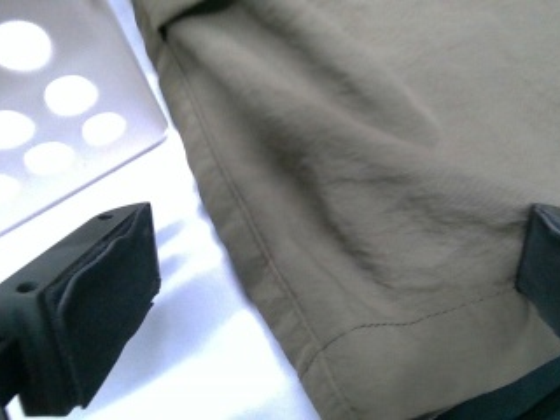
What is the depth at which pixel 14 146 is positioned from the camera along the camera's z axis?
88 millimetres

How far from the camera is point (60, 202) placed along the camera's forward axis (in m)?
0.117

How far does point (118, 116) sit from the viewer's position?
98 millimetres

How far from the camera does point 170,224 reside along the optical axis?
0.355ft

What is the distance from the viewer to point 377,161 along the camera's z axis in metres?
0.094

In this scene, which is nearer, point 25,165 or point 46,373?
point 46,373

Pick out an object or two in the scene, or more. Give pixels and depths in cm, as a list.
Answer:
- shorts (392, 202): 9.2 cm

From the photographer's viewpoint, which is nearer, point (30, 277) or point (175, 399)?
point (30, 277)

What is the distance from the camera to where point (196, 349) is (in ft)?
0.345

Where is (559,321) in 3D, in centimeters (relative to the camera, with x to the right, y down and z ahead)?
(5.9, 2.4, 7.6)

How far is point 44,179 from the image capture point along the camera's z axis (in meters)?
0.104

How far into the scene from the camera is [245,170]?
0.098 meters

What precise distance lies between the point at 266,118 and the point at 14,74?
0.052m

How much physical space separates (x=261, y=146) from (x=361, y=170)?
2.7 cm

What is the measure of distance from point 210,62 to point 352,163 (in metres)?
0.048

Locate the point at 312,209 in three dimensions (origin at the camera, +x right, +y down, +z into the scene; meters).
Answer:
(0.008, 0.000, 0.095)

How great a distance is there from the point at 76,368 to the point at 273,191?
0.055 metres
